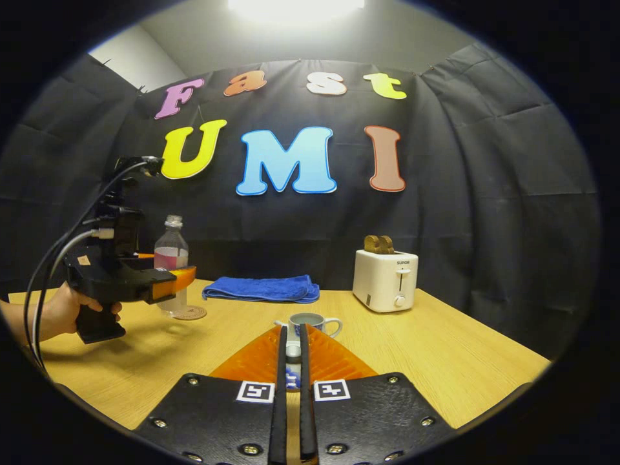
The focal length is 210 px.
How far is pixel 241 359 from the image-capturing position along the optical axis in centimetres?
8.8

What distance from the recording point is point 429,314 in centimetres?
42.2

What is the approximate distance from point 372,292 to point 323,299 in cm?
17.4

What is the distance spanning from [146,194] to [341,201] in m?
0.820

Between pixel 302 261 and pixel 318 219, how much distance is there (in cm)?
17.3

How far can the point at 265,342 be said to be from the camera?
0.111 m

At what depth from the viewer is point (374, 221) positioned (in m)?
0.708

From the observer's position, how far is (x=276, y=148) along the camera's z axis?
71.5cm

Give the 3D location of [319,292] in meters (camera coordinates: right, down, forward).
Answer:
(0.032, 0.213, 0.618)

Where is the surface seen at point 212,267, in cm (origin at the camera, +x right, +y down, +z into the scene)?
(-37.3, 15.1, 72.3)

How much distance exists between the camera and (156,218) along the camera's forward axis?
699 millimetres

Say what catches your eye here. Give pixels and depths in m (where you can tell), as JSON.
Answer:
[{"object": "folded blue cloth", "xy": [261, 289], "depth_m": 0.591}, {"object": "white toaster", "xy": [385, 279], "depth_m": 0.456}, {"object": "teapot lid", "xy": [294, 352]}, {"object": "wooden table", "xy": [458, 361]}, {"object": "round coaster", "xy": [190, 313], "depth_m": 0.393}, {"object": "white teapot", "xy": [314, 323]}]

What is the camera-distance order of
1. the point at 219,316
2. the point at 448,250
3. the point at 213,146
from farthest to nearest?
1. the point at 213,146
2. the point at 448,250
3. the point at 219,316

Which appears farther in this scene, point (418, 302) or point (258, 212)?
point (258, 212)

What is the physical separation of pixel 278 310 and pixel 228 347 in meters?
0.218

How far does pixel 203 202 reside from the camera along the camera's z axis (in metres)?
0.707

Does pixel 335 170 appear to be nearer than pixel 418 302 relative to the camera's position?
No

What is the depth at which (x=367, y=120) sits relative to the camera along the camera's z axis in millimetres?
726
